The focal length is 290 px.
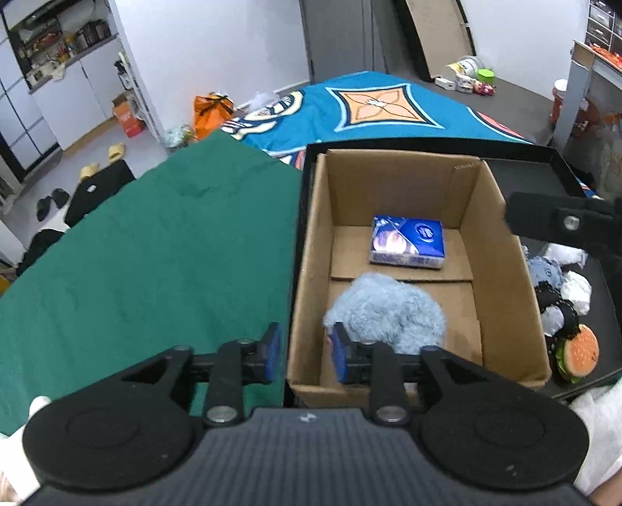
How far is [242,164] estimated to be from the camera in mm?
418

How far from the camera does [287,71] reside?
1.359 metres

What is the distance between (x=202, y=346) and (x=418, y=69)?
80.0 centimetres

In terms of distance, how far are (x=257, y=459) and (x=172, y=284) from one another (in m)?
0.301

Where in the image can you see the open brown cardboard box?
(392, 273)

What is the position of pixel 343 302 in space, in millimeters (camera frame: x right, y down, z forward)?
(23, 27, 181)

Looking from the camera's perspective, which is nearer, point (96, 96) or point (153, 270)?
point (153, 270)

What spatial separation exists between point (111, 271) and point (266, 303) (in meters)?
0.238

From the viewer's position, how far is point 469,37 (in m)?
0.640

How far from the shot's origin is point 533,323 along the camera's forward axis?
0.448 feet

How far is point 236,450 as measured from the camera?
4.7cm

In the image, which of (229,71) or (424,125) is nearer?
(424,125)

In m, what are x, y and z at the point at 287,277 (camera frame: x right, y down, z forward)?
(-0.019, 0.018, 0.293)

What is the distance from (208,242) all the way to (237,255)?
48 mm

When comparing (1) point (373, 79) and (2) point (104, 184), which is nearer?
(1) point (373, 79)

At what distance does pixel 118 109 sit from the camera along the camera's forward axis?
1.392 m

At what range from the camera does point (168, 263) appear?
329mm

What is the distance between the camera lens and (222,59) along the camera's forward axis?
1.108 metres
